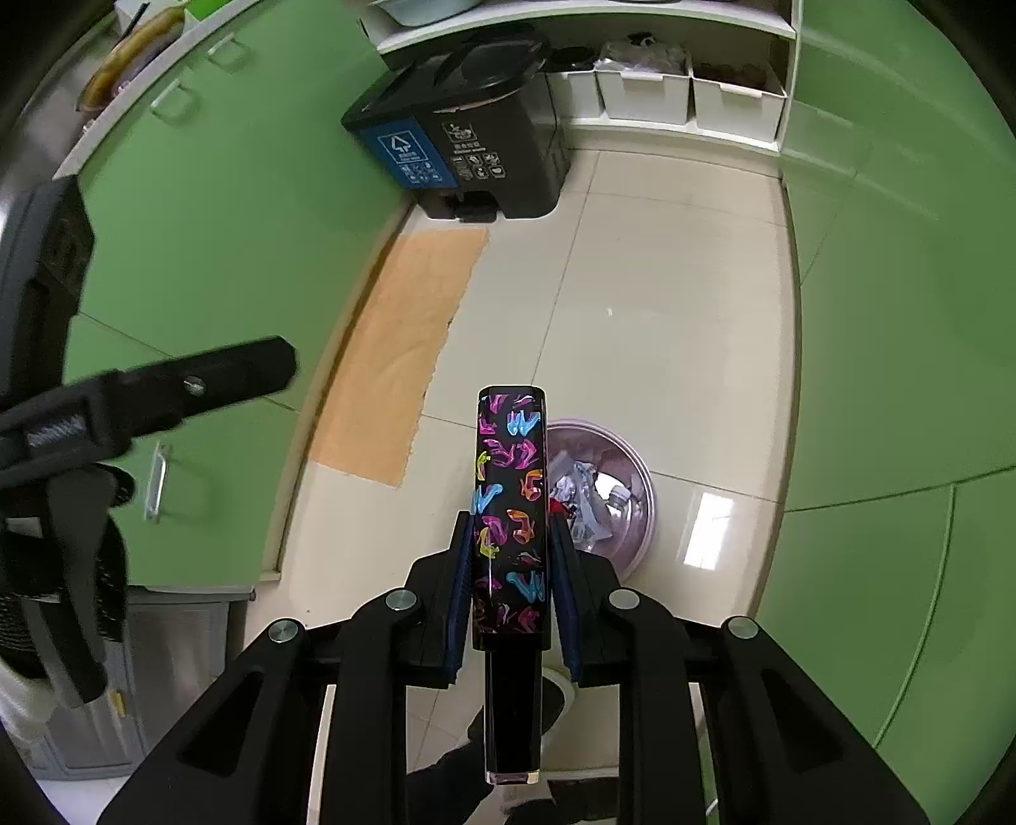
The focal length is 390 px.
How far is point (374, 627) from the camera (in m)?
0.068
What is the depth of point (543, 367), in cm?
68.9
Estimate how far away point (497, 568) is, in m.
0.106
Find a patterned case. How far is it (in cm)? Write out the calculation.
Location: (509, 502)
Opposite edges: (475, 517), (547, 517)
Size in pixels = 547 - 475 = 72 px
Actual size ≈ 2.1 cm
Distance from the camera = focal length · actual size / size in pixels = 390 · 2.1 / 72 = 11.4 cm
